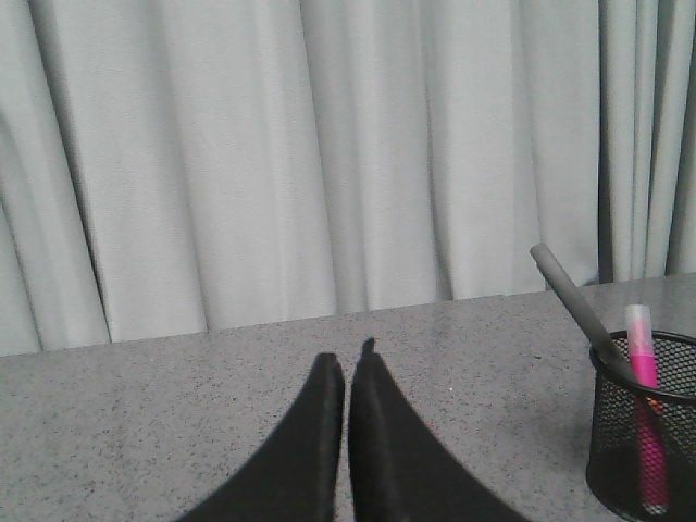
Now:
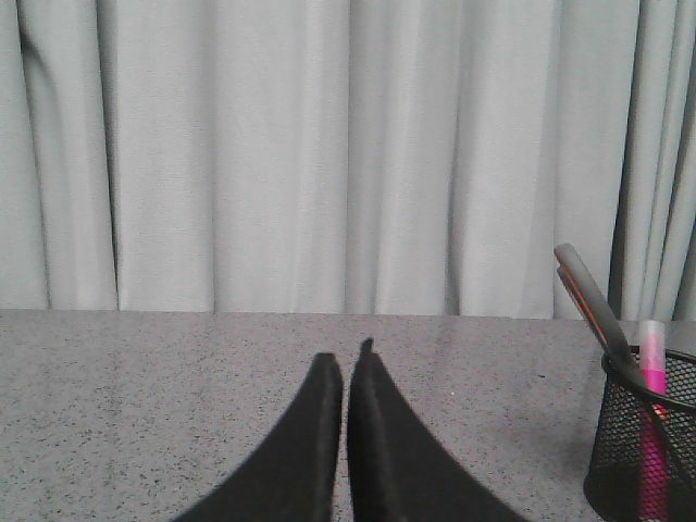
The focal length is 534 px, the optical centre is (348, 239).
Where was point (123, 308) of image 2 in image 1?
[115, 340]
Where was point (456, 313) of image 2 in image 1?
[449, 298]
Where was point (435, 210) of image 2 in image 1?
[415, 200]
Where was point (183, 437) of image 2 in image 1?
[186, 476]
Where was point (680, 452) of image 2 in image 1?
[678, 439]
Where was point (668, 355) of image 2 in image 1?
[655, 336]
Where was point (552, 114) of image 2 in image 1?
[522, 89]
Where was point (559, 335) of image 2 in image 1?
[553, 309]
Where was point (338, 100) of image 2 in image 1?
[302, 104]
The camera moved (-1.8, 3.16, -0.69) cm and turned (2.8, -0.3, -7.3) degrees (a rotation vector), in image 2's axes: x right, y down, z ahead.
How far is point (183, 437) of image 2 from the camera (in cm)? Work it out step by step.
In image 1: (186, 476)
Lens distortion: small
Without the rotation = (186, 476) rotated by (-2.8, 0.3, 7.3) degrees = (154, 484)
Parallax in y = 484 - 437 = 47 px
Pixels from centre = 484 - 239 = 245 px
Depth = (focal length · move down - pixels from centre · move ahead) / parallax = (534 · 3.16 - 245 · (-0.69)) / 47 = (1687.44 - (-169.05)) / 47 = 1856.49 / 47 = 39.5 cm
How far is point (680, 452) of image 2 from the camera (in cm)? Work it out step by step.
In image 1: (678, 439)
Lens distortion: small
Without the rotation = (678, 439) rotated by (-2.8, 0.3, 7.3) degrees = (659, 512)
Parallax in y = 512 - 452 = 60 px
Pixels from centre = 512 - 239 = 273 px
Depth = (focal length · move down - pixels from centre · move ahead) / parallax = (534 · 3.16 - 273 · (-0.69)) / 60 = (1687.44 - (-188.37)) / 60 = 1875.81 / 60 = 31.3 cm
